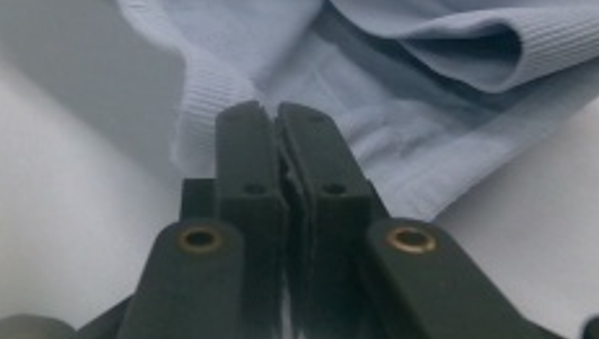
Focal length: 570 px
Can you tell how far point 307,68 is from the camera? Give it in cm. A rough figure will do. About 20 cm.
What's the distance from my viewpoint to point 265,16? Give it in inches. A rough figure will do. About 8 in.
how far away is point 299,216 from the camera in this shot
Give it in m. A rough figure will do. About 0.08 m.
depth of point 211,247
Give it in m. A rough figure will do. About 0.07 m.
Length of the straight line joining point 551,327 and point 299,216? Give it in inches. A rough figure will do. About 5 in.
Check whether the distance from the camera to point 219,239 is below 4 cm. No.
